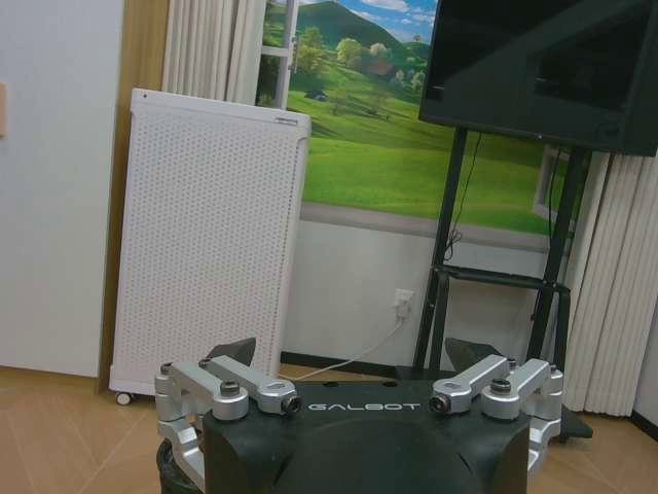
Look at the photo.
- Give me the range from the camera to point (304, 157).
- Approximately 127.3 centimetres.
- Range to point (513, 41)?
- About 147.3 centimetres from the camera.
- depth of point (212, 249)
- Point (212, 249) sits about 129.9 centimetres away.
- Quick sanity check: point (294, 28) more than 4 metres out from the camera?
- no
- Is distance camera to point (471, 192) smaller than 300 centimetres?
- yes
